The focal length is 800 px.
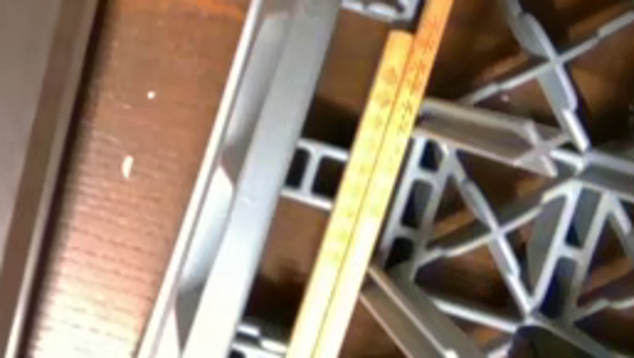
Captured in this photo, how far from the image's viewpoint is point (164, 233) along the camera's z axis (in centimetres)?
26.5

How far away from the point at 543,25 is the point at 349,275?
10.0 centimetres

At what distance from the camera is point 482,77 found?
0.884ft

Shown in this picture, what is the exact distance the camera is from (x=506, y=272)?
0.870 ft

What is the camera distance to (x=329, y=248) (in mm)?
252

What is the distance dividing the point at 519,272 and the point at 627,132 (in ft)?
0.190

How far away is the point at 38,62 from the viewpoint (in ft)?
0.817

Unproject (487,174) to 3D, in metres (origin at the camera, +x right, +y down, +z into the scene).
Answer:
(0.051, -0.002, 0.269)

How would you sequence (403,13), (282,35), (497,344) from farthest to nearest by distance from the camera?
1. (497,344)
2. (403,13)
3. (282,35)

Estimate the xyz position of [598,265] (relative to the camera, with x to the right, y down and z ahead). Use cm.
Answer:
(8.4, 2.6, 27.4)

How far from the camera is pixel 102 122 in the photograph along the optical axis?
0.256m

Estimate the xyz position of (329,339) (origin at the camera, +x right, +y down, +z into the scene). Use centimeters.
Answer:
(0.2, 4.8, 25.3)

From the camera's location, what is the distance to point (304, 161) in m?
0.253

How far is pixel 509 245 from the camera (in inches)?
10.21

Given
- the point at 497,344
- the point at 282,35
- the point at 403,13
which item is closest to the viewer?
the point at 282,35

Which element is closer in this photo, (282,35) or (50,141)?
(282,35)

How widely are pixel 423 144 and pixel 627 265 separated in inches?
2.92

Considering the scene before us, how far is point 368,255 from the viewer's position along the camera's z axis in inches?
9.93

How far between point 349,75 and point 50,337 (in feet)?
0.432

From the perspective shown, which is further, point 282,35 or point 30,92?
point 30,92

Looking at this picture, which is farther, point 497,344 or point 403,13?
point 497,344

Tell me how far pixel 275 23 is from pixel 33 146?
113 millimetres

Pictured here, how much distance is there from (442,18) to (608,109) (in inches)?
2.67
